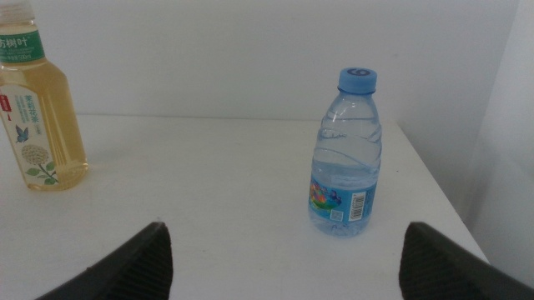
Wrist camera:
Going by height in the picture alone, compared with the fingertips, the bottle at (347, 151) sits higher.
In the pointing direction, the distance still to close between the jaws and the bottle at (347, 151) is 21.7 centimetres.
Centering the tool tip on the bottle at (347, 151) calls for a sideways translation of 6.6 centimetres to the right.
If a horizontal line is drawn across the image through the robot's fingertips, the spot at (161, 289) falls below it.
